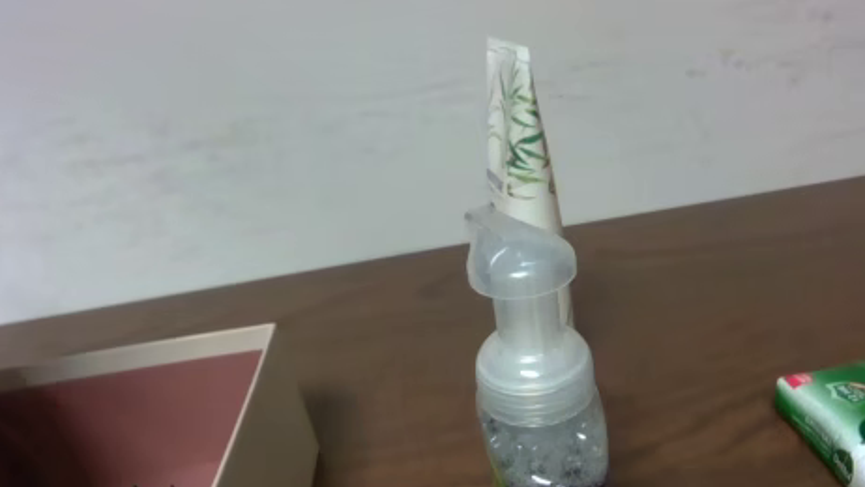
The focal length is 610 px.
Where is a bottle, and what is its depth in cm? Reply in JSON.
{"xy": [536, 384], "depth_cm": 19.3}
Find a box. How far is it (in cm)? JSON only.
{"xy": [152, 416], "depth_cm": 35.2}
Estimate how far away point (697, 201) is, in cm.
61.3
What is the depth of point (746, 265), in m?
0.506
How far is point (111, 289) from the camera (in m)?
0.591
